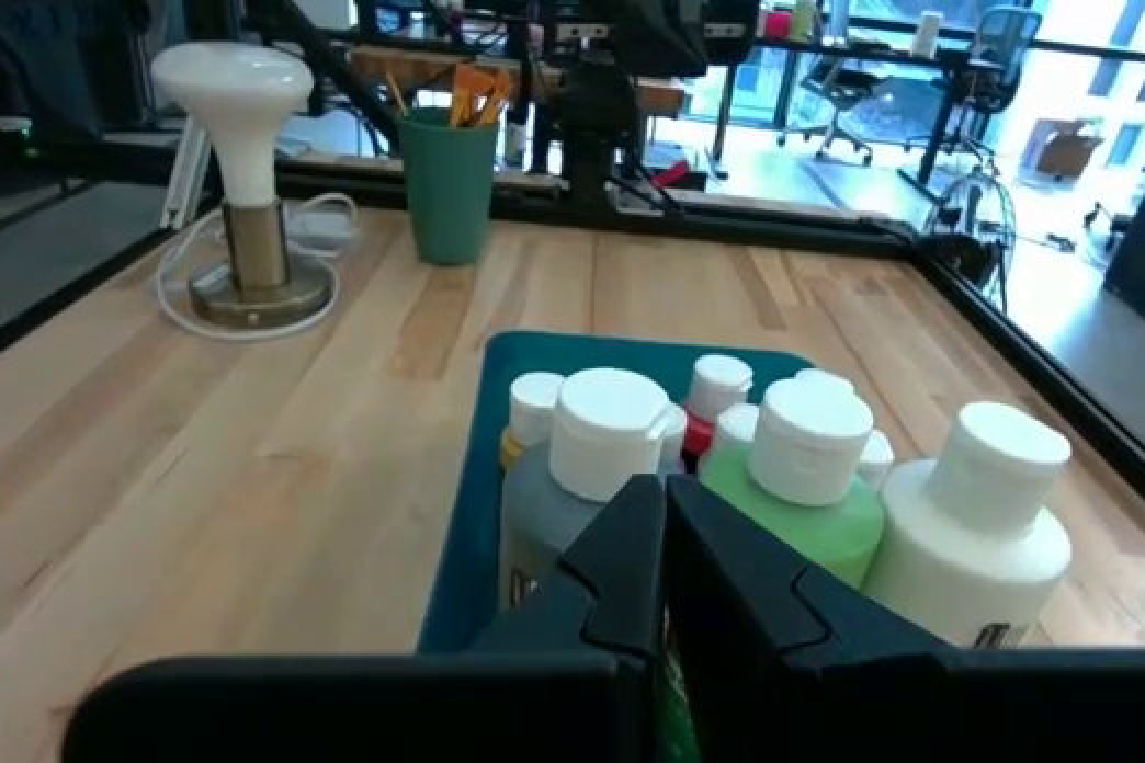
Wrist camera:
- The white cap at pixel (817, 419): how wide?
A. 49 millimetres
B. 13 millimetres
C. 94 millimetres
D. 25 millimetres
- D.
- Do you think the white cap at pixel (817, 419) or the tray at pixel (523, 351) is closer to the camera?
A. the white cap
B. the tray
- A.
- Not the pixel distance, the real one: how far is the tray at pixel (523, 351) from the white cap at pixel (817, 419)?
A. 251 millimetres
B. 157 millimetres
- A.
